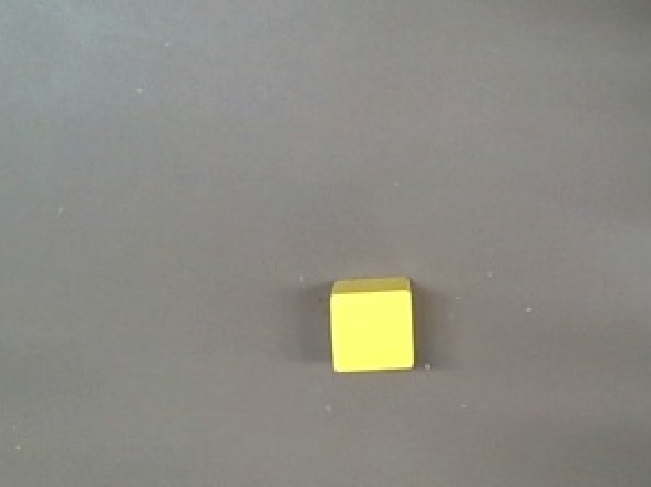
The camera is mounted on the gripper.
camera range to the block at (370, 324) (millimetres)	523
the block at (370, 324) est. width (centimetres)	5
